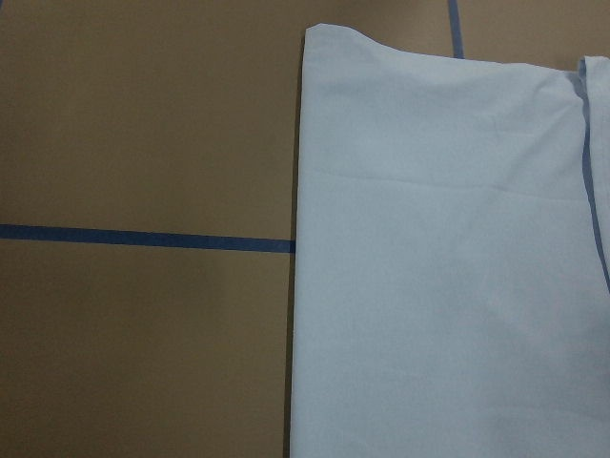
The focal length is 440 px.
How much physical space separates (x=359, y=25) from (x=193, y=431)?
1.149 feet

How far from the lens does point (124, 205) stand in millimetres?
310

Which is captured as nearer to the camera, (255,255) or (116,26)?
(255,255)

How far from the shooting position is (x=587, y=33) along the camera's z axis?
44.2cm

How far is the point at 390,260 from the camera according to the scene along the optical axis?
0.332 m

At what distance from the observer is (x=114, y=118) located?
32.7cm

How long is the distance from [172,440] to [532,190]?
1.096ft

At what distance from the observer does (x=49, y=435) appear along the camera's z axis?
263mm

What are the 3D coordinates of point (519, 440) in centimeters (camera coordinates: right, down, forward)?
(15.0, 14.6, 31.0)

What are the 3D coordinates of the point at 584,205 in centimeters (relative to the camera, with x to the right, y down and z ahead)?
(23.9, -2.2, 37.8)

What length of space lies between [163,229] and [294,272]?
0.319 ft

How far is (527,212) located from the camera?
366mm

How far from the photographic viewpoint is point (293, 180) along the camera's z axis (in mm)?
339

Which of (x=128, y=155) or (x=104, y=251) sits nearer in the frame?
(x=104, y=251)

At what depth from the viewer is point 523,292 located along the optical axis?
34.4 centimetres

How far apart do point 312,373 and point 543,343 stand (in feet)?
0.588

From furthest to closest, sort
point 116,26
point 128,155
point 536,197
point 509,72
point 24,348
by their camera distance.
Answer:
point 509,72 → point 536,197 → point 116,26 → point 128,155 → point 24,348

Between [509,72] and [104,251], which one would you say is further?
[509,72]

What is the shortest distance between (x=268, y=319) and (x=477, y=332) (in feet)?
0.508

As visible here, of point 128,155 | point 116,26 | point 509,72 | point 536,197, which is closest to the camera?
point 128,155

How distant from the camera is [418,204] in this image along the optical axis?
349 mm

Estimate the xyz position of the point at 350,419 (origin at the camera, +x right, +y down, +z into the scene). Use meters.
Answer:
(0.030, 0.125, 0.295)

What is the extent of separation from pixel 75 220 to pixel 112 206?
0.083 ft
